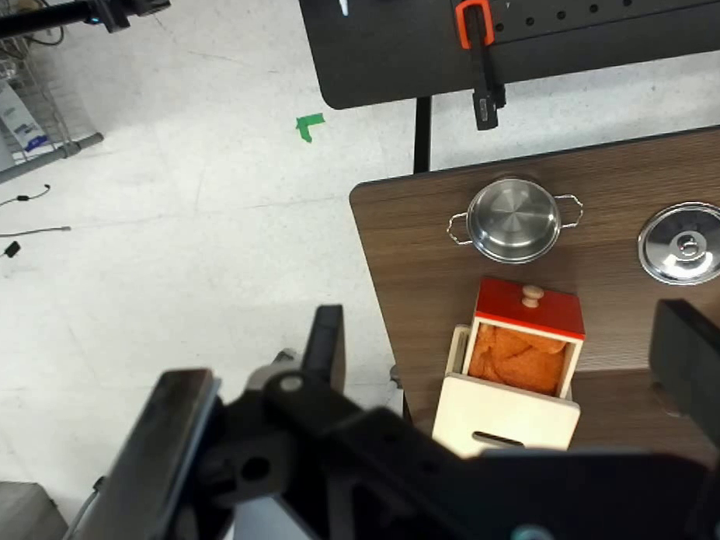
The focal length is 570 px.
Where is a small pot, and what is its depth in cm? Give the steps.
Position in the image: (513, 210)
Endpoints: (501, 261), (528, 180)
Size in pixels = sqrt((528 - 501)**2 + (261 - 180)**2) = 85 px
True size ~ 9.9 cm
Depth = focal length * true size / size in pixels = 570 * 9.9 / 85 = 66.4 cm
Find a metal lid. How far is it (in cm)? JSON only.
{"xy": [689, 235], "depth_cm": 62.4}
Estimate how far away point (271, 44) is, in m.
1.47
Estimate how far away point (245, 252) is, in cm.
179.7
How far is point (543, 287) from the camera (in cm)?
69.8
